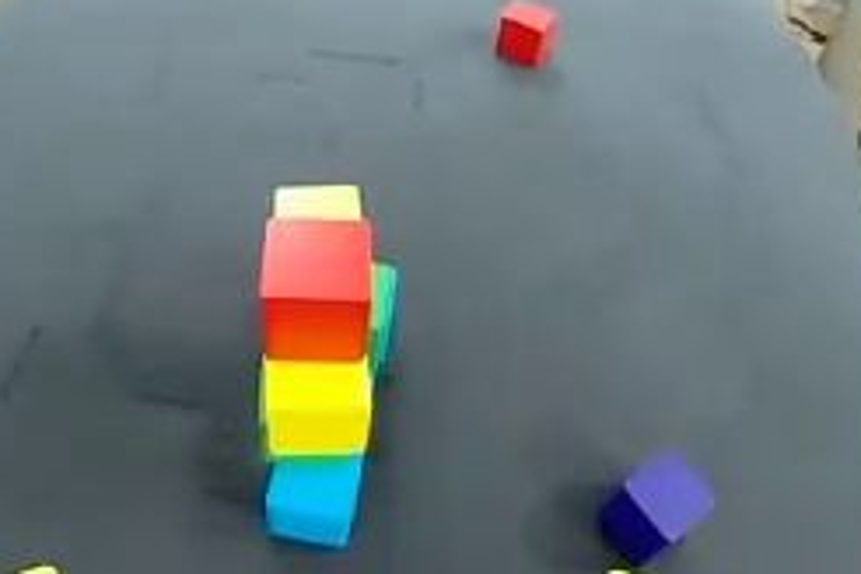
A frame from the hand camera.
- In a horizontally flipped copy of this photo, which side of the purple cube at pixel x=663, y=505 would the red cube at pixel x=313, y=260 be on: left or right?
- Right
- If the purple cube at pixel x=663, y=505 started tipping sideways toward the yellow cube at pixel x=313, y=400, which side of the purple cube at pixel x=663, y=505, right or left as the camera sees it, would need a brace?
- Left
